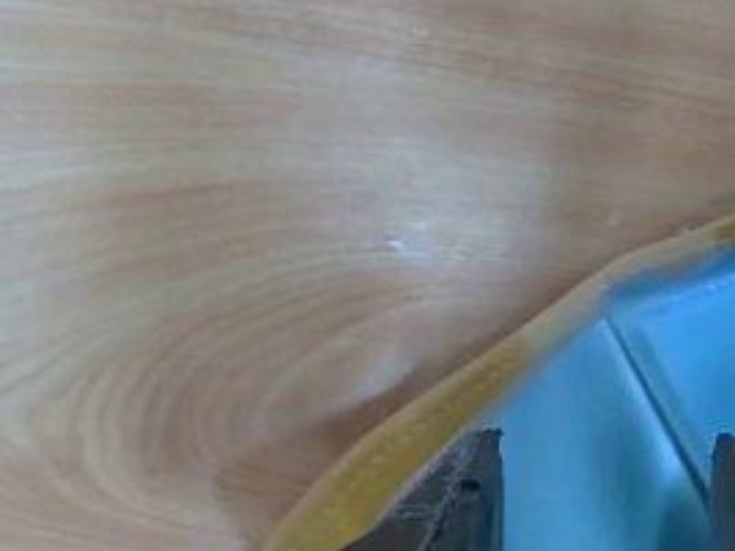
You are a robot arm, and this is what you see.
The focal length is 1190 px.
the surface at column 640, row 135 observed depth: 20.9 centimetres
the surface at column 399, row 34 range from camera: 19.7 centimetres
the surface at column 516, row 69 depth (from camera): 20.2 centimetres
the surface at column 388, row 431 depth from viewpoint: 20.5 centimetres
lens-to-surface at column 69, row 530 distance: 19.6 centimetres
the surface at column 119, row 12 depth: 18.7 centimetres
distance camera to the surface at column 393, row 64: 19.8 centimetres
